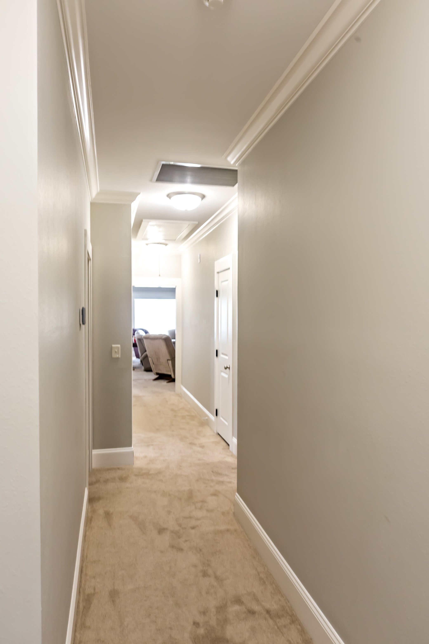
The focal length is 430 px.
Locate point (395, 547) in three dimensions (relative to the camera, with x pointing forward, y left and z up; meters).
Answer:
(1.36, -0.57, -0.71)

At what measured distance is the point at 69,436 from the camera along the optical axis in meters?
1.87

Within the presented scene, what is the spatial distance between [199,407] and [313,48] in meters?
4.85

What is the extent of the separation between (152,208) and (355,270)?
3.40m

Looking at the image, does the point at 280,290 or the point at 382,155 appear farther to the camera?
the point at 280,290

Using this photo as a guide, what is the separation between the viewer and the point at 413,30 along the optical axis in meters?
1.29

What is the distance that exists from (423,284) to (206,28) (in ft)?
4.23

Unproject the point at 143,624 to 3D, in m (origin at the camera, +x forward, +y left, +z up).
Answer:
(1.96, 0.32, -1.37)

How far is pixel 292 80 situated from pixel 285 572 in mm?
2364

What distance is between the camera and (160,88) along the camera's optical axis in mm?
2127

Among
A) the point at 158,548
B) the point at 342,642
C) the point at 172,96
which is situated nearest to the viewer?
the point at 342,642

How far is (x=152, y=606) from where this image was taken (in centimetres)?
208

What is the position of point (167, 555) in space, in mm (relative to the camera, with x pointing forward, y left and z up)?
(2535, 276, -1367)

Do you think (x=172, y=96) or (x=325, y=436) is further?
(x=172, y=96)

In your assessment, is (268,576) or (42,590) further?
(268,576)

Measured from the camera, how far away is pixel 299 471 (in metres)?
2.03

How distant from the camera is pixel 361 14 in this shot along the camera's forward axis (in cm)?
151

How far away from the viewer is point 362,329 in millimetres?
1534

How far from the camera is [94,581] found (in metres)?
2.27

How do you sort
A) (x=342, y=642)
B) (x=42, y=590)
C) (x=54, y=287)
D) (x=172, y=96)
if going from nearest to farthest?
(x=42, y=590) → (x=54, y=287) → (x=342, y=642) → (x=172, y=96)

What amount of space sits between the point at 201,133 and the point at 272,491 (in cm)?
213

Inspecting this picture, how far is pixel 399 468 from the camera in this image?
1346 millimetres

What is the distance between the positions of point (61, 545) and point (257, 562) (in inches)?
52.3
